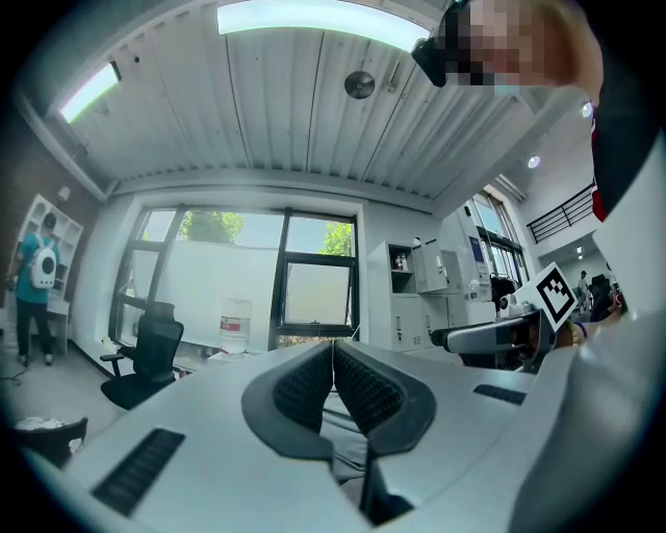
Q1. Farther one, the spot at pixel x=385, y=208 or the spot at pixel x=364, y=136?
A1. the spot at pixel x=385, y=208

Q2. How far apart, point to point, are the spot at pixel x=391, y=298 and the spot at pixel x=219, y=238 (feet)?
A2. about 7.7 ft

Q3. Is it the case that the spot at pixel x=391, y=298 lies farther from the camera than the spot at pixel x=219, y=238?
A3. no

